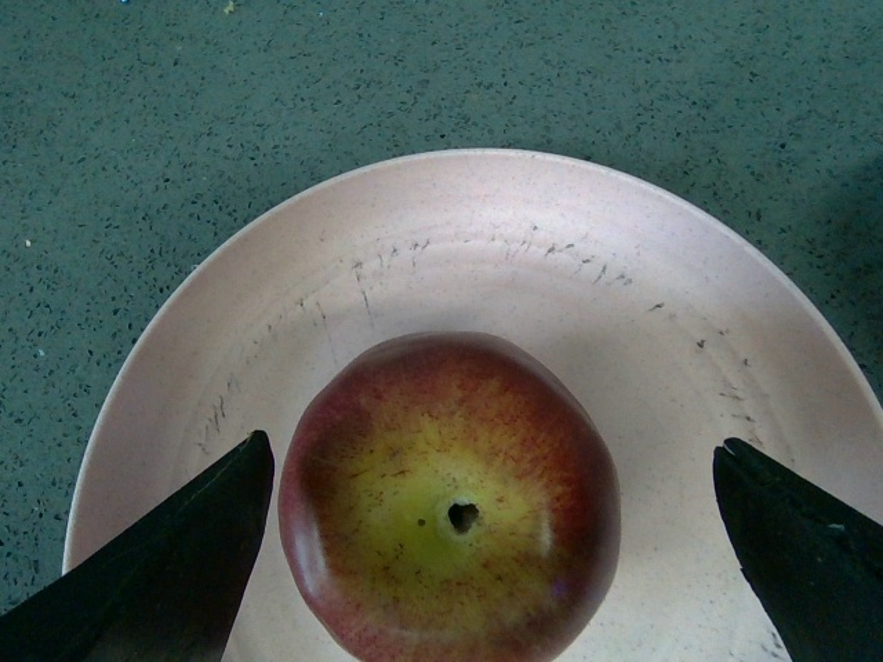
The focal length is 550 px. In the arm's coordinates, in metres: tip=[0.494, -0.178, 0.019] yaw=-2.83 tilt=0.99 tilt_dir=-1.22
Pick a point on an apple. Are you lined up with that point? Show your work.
Apple: pixel (449, 493)
Where the gripper would land if lowered straight down: (488, 455)
Offset right in the image ≈ -0.008 m
Offset up in the image ≈ -0.007 m
Image right, in the arm's axes = (cos(yaw), sin(yaw)) = (cos(-2.83), sin(-2.83)) = (-0.952, -0.307)
Image up, in the arm's axes = (-sin(yaw), cos(yaw)) = (0.307, -0.952)
Move = offset right × image right + offset up × image up = -0.008 × (-0.952, -0.307) + (-0.007) × (0.307, -0.952) = (0.005, 0.009) m
Goal = tip + move = (0.494, -0.178) + (0.005, 0.009) = (0.499, -0.169) m
Distance to move = √(0.005² + 0.009²) = 0.010 m
Lined up (within 0.02 m)? 0.010 < 0.02, so yes
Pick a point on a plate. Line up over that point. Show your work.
Plate: pixel (682, 338)
Where the gripper would land if lowered straight down: (488, 455)
Offset right in the image ≈ 0.068 m
Offset up in the image ≈ 0.055 m
Image right, in the arm's axes = (cos(yaw), sin(yaw)) = (cos(-2.83), sin(-2.83)) = (-0.952, -0.307)
Image up, in the arm's axes = (-sin(yaw), cos(yaw)) = (0.307, -0.952)
Move = offset right × image right + offset up × image up = 0.068 × (-0.952, -0.307) + 0.055 × (0.307, -0.952) = (-0.048, -0.073) m
Goal = tip + move = (0.494, -0.178) + (-0.048, -0.073) = (0.446, -0.251) m
Distance to move = √((-0.048)² + (-0.073)²) = 0.087 m
Already lined up (within 0.02 m)? 0.087 ≥ 0.02, so no
